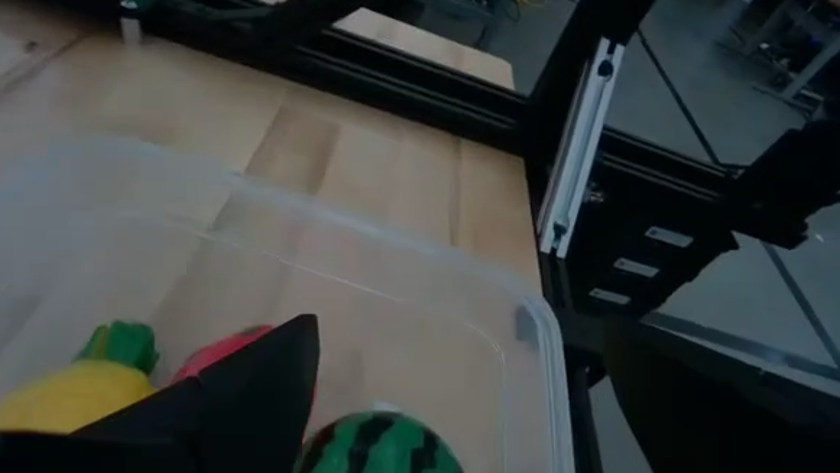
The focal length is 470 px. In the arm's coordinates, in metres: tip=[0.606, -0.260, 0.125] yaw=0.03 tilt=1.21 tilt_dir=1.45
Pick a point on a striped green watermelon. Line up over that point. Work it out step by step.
Striped green watermelon: at (375, 465)
Where the gripper would land: (394, 437)
Offset right in the picture ≈ -0.005 m
Offset up in the picture ≈ -0.009 m
Picture right, in the arm's axes = (cos(yaw), sin(yaw)) = (cos(0.03), sin(0.03)) = (1.000, 0.030)
Picture up, in the arm's axes = (-sin(yaw), cos(yaw)) = (-0.030, 1.000)
Move = offset right × picture right + offset up × picture up = -0.005 × (1.000, 0.030) + (-0.009) × (-0.030, 1.000) = (-0.005, -0.009) m
Goal = tip + move = (0.606, -0.260) + (-0.005, -0.009) = (0.601, -0.269) m
Length of the move = √((-0.005)² + (-0.009)²) = 0.010 m
Lined up before moving (within 0.02 m)? 0.010 < 0.02, so yes
